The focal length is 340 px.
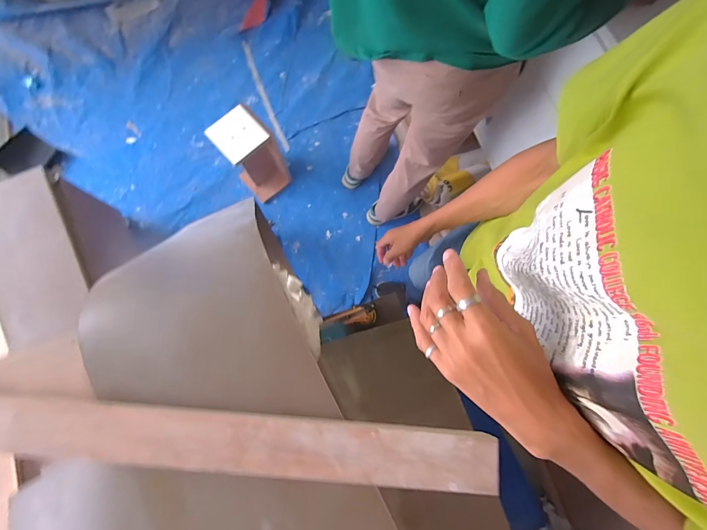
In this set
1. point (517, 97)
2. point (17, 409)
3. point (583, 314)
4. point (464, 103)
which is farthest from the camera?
point (517, 97)

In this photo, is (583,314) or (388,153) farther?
(388,153)

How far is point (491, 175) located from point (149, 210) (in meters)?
1.572

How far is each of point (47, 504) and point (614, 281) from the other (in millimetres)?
614

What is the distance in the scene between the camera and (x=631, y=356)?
0.724ft

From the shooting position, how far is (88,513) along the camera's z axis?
0.397 m

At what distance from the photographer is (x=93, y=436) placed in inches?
14.50

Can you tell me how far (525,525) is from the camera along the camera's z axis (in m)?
1.195

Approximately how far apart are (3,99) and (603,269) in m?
2.579

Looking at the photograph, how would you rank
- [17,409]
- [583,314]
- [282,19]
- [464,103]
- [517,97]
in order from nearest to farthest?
[583,314], [17,409], [464,103], [517,97], [282,19]

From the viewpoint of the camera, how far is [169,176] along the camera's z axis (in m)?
1.621

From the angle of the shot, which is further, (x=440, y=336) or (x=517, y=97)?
(x=517, y=97)

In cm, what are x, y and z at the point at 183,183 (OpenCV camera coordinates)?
(-78.5, -37.4, 156.5)

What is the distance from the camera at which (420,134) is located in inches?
31.97

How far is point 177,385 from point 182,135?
1566 millimetres

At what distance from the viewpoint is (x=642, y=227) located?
20.9 centimetres

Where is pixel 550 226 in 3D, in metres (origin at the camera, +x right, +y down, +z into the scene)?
(0.167, -0.033, 0.289)

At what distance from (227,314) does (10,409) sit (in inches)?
10.25

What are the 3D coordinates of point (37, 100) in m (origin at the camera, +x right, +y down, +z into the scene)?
(-1.642, -0.857, 1.769)

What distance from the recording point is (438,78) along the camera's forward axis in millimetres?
616

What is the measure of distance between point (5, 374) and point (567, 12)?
0.798 metres

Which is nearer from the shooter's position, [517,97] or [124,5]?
[517,97]

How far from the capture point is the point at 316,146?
1.572m
